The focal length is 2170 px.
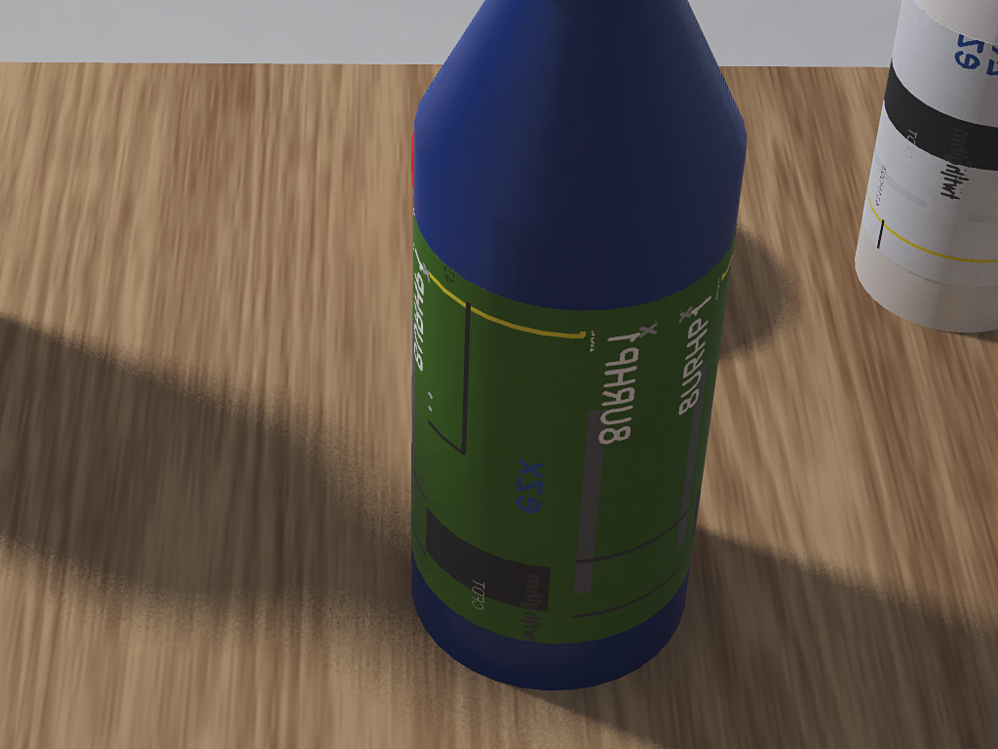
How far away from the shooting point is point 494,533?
1.388ft

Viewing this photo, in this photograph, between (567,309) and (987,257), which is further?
(987,257)

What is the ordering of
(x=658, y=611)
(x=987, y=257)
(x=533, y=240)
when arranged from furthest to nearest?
(x=987, y=257)
(x=658, y=611)
(x=533, y=240)

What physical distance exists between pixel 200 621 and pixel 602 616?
0.088 metres

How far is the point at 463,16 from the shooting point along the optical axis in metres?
2.008

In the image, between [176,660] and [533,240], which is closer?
[533,240]

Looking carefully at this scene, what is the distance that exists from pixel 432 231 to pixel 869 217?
0.603 ft

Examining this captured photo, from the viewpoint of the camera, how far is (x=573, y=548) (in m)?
0.422

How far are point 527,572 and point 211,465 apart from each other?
0.331 ft

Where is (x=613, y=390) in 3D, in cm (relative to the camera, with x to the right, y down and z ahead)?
(2.1, 0.3, 39.5)

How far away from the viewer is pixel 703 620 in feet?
1.530

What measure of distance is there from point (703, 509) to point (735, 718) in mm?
59

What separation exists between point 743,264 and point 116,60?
4.793 ft

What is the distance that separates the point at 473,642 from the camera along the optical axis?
1.469 ft

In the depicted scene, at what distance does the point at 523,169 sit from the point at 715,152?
0.035m

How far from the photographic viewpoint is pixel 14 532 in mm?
479

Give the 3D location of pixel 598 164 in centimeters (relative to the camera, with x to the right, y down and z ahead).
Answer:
(1.7, -3.5, 36.5)

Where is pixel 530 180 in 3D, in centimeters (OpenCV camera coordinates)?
(0.5, -3.3, 36.8)

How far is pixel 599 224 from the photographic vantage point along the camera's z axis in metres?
0.368

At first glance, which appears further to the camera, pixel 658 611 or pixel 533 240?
pixel 658 611

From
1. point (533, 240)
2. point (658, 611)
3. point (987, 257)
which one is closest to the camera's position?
point (533, 240)

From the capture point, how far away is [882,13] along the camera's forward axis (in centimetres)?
203.4

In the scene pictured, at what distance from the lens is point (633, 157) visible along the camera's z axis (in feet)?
1.202
